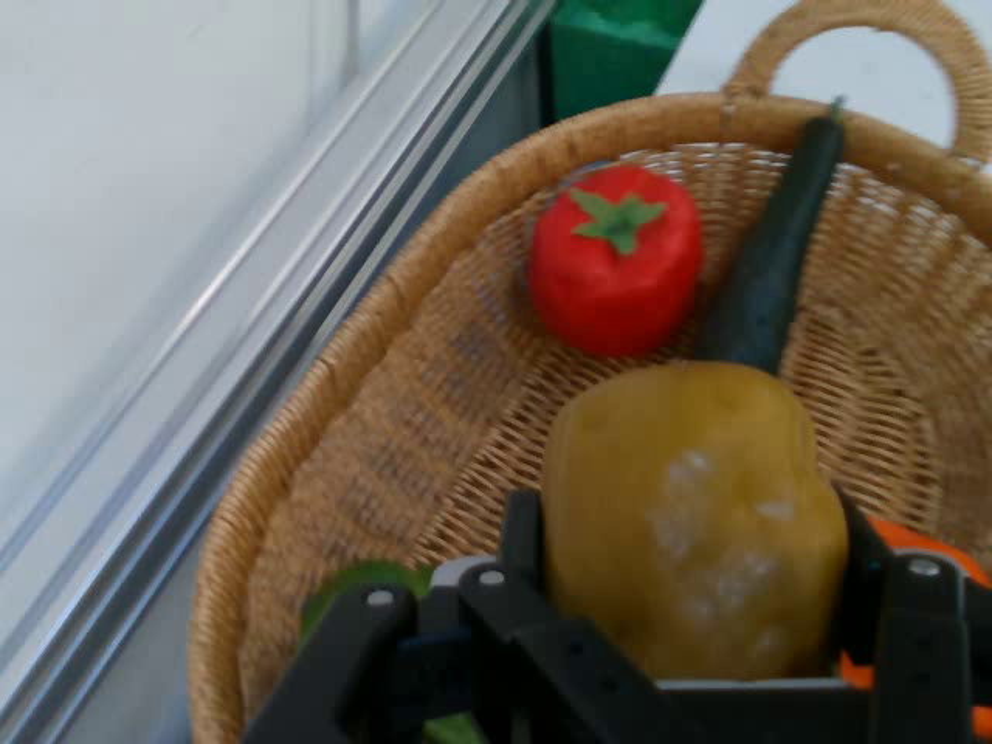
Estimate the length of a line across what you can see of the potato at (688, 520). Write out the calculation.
Real span ~ 4.8 cm
Edge pixels: (546, 520), (843, 520)
Apparent span = 843 - 546 = 297 px
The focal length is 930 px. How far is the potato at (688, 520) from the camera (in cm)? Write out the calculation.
Distance = focal length * real span / apparent span = 930 * 4.8 / 297 = 15.0 cm
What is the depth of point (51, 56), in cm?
40.8
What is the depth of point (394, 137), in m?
0.559
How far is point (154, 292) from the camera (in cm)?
48.5
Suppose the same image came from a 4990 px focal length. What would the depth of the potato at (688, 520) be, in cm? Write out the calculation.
Distance = focal length * real span / apparent span = 4990 * 4.8 / 297 = 80.6 cm
